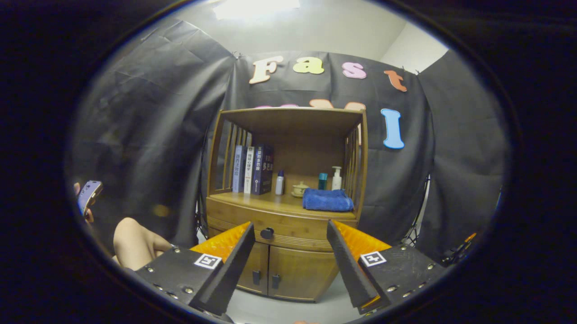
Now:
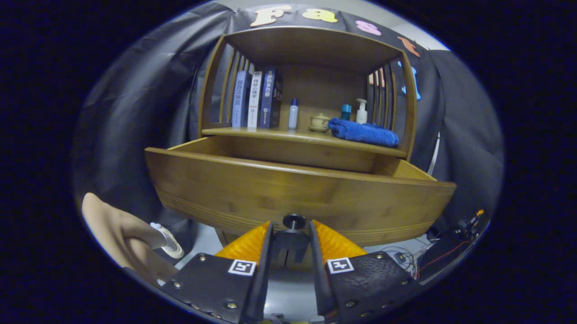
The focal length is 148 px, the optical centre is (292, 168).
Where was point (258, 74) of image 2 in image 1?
[251, 149]
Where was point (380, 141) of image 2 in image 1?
[334, 209]
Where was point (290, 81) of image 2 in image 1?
[280, 150]
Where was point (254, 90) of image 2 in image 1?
[249, 164]
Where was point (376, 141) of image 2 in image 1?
[331, 209]
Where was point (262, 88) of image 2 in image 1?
[254, 163]
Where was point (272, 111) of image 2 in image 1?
[262, 182]
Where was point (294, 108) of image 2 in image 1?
[279, 178]
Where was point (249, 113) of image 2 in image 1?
[245, 182]
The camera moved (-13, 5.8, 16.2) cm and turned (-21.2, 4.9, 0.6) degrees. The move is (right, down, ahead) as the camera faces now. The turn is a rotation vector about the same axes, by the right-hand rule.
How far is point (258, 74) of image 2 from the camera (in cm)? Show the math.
Same point in image 1: (251, 149)
Lens distortion: too large to triangulate
Estimated depth ≈ 42.6 cm
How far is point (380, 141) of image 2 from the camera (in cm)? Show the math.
Same point in image 1: (334, 209)
Lens distortion: too large to triangulate
Estimated depth ≈ 33.6 cm
